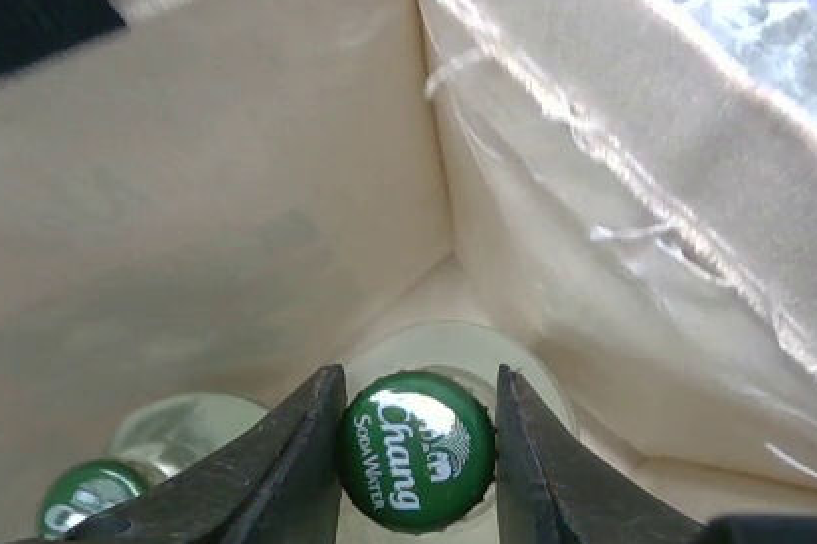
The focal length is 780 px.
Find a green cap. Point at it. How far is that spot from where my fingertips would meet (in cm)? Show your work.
Where the fingertips would meet: pixel (418, 387), depth ≈ 14.9 cm
Green cap: pixel (416, 444), depth ≈ 10.4 cm
Ahead = object depth − fingertip depth = 10.4 − 14.9 = -4.5 cm
Right of the fingertips ≈ 0.1 cm
Down from the fingertips ≈ 0.2 cm
Total distance = √(ahead² + right² + down²) = √((-4.5)² + 0.1² + 0.2²) = 4.5 cm
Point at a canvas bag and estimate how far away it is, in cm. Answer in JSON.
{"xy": [208, 196], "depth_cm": 16.9}
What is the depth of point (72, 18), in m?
0.108
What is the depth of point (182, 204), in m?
0.168
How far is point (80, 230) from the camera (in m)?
0.159
